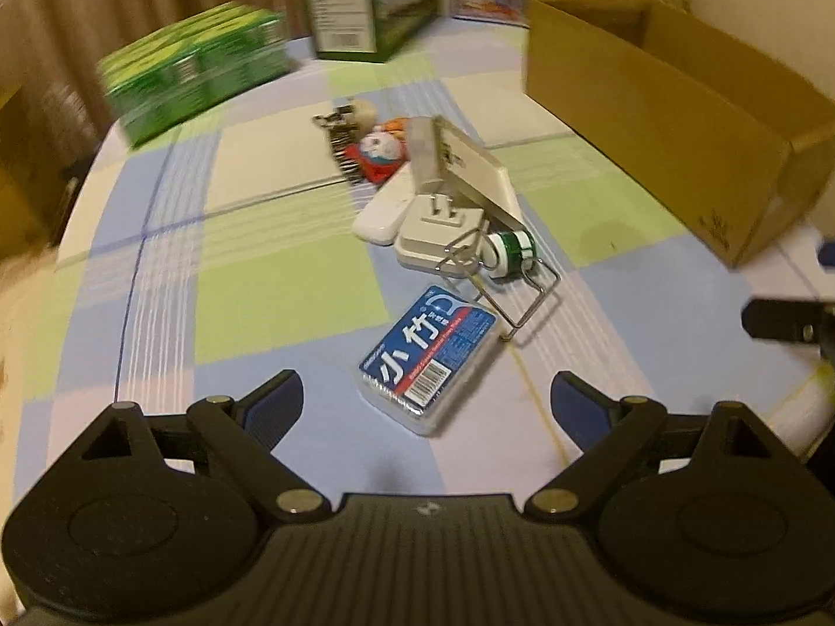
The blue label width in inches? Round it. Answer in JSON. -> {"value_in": 2}
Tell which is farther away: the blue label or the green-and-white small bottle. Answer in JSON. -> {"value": "green-and-white small bottle"}
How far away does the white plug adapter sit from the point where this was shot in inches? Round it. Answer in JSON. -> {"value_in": 12}
